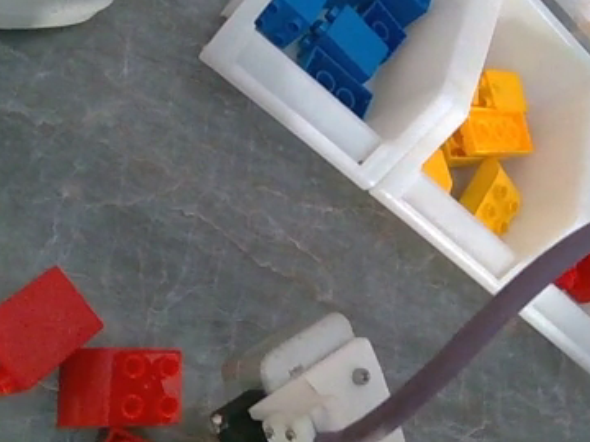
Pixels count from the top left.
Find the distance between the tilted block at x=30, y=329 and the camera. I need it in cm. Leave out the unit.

24.3

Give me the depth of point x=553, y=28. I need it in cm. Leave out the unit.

43.4

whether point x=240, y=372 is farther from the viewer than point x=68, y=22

No.

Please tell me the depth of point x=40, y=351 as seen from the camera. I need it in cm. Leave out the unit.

24.3

